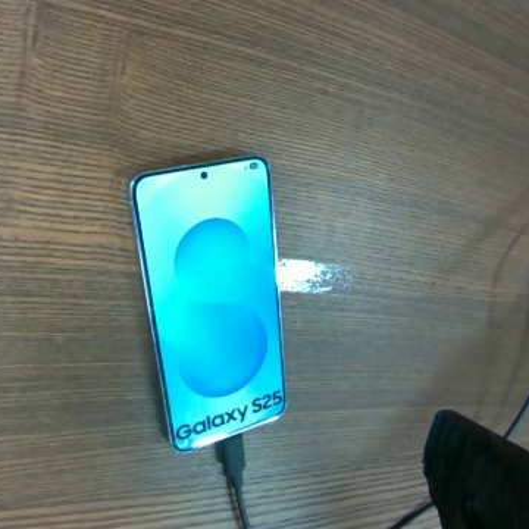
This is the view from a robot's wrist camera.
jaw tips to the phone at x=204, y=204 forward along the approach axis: 14.0 centimetres.
